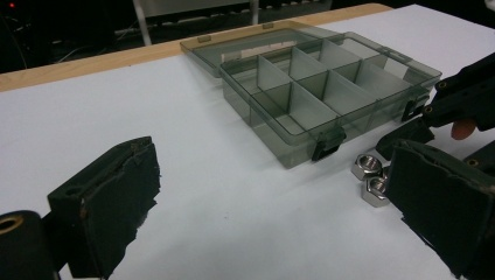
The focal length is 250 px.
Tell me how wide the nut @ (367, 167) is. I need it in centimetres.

roughly 2.1 cm

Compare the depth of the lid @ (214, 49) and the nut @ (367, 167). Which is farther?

the lid

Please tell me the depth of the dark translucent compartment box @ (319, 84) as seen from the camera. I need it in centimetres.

roughly 26.9 cm

